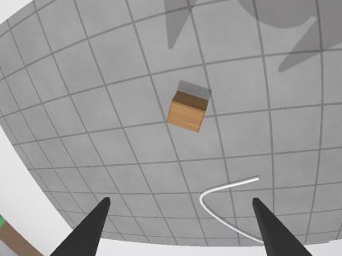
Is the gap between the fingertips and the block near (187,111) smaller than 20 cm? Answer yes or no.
yes

